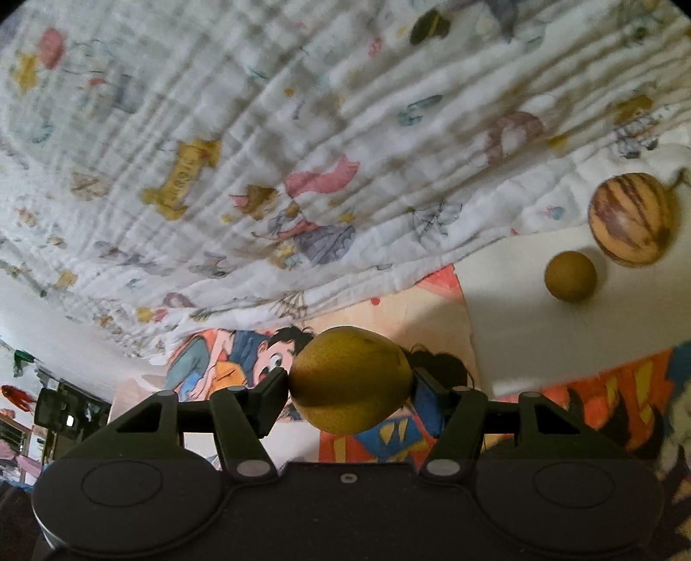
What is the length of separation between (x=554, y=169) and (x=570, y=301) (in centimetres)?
7.6

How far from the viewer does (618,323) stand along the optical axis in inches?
4.83

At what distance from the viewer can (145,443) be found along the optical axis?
5.5 centimetres

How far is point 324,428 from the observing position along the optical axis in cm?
13.1

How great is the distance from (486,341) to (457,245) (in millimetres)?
62

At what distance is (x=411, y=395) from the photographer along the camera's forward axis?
128mm

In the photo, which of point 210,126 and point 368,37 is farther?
point 210,126

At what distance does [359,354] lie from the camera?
122 millimetres

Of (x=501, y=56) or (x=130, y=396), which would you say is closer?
(x=501, y=56)

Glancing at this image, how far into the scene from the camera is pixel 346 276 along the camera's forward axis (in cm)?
22.6

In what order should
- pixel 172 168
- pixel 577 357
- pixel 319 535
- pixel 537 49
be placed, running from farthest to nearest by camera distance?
pixel 172 168
pixel 577 357
pixel 537 49
pixel 319 535

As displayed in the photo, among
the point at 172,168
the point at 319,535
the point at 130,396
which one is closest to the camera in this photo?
the point at 319,535

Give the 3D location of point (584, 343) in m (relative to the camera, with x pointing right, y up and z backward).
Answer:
(0.120, -0.024, -0.132)

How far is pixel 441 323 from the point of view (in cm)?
19.3

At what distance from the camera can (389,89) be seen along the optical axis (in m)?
0.12

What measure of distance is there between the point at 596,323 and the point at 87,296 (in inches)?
21.54

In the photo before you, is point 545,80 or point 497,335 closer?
point 545,80

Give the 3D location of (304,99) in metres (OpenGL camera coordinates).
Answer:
(-0.020, 0.089, -0.125)

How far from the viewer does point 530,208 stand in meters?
0.17

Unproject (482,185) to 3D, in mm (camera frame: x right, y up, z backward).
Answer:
(76, 63, -166)

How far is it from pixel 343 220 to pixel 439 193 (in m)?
0.06

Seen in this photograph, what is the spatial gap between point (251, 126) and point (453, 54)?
99mm

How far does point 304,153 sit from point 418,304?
0.12 meters
